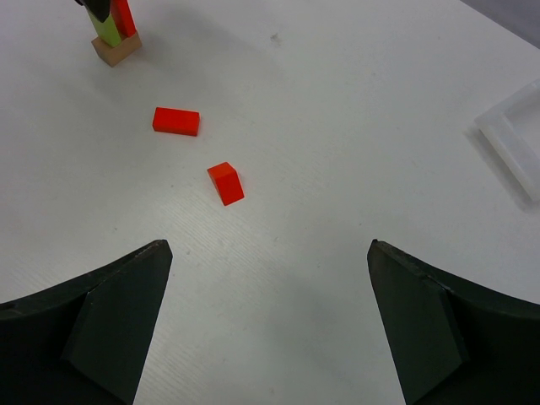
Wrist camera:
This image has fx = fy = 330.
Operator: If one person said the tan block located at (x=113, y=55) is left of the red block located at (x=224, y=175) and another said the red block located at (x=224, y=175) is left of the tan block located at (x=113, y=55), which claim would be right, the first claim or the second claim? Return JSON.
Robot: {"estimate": "the first claim"}
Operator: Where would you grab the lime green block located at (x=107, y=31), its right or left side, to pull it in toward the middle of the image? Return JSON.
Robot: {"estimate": "right"}
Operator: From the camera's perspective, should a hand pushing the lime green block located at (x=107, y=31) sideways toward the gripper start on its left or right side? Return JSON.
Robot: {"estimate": "left"}
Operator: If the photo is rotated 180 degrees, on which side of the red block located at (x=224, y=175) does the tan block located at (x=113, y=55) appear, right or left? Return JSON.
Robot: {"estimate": "right"}
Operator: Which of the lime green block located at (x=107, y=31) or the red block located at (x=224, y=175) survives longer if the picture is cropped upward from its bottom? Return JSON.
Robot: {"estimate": "the lime green block"}
